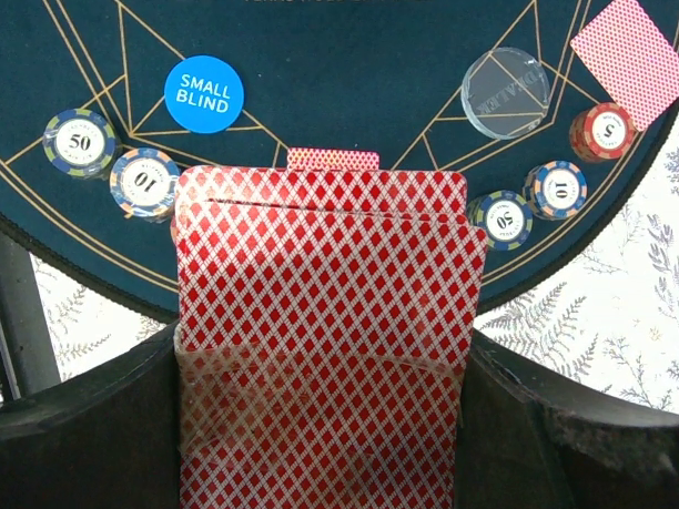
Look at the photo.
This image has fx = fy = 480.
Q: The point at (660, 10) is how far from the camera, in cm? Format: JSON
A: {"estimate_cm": 37.0}
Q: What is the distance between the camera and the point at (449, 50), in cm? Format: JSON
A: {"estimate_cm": 34.1}
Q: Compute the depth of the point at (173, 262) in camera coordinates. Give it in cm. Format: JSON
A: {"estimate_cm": 30.8}
